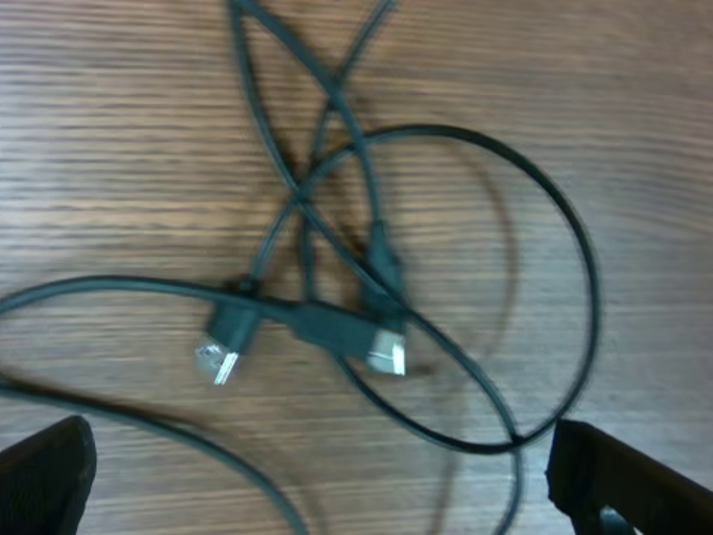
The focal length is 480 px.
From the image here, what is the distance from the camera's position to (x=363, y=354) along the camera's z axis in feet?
0.50

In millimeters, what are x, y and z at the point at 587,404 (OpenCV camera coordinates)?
(86, 52, 185)

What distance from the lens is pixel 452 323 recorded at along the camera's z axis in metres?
0.17

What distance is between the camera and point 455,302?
6.56 inches

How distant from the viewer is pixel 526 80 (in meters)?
0.16

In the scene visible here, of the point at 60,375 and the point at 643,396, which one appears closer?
the point at 60,375

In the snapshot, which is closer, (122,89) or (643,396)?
(122,89)

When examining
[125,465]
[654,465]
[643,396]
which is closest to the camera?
[654,465]

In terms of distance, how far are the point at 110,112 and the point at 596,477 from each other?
0.15 m

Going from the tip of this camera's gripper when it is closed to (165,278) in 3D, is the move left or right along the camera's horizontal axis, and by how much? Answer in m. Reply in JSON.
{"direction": "left", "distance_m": 0.053}

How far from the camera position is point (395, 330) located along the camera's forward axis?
0.509 feet

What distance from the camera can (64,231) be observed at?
0.14 metres

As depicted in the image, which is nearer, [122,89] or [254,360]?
[122,89]

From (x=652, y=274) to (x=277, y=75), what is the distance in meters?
0.15

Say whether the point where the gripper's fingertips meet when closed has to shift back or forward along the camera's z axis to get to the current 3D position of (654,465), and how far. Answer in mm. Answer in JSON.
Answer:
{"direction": "back", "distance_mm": 19}

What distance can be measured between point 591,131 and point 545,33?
0.118 ft

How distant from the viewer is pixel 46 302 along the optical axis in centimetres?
13.9

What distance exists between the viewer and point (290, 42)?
13.9cm

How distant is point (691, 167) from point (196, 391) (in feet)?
0.62

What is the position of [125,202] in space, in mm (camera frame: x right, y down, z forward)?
(-69, -19, 139)

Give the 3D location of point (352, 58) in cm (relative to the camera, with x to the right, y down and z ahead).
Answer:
(-0.1, -6.3, 14.6)

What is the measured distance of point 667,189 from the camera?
176 mm

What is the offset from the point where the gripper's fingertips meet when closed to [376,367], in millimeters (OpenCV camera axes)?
(12, -2, 64)

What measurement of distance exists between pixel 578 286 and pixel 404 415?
77 mm

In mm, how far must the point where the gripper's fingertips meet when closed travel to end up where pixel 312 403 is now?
69

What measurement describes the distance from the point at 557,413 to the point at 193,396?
131mm

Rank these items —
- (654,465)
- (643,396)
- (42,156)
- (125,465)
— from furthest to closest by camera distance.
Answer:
(643,396), (125,465), (42,156), (654,465)
